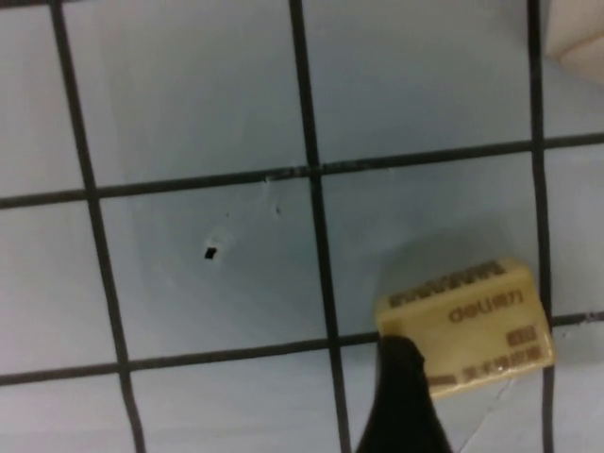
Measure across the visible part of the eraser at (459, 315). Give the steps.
Real size ~ 2.3 cm
Endpoints: (447, 276), (481, 384)
Apparent size = sqrt((481 - 447)**2 + (384 - 276)**2) = 113 px
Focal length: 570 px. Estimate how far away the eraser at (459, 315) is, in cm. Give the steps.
Distance from the camera = focal length * real size / apparent size = 570 * 2.3 / 113 = 11.6 cm
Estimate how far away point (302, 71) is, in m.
0.119
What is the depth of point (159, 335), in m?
0.129
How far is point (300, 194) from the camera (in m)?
0.123
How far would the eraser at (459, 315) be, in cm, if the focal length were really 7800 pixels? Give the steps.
Distance from the camera = focal length * real size / apparent size = 7800 * 2.3 / 113 = 158.8 cm
